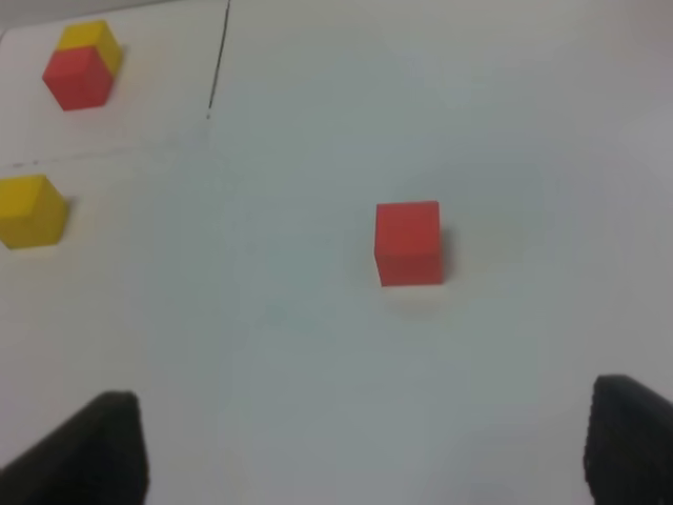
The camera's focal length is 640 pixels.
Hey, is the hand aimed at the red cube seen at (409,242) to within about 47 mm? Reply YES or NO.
NO
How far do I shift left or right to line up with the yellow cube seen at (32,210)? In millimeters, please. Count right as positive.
-215
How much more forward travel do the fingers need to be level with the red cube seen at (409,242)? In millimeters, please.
266
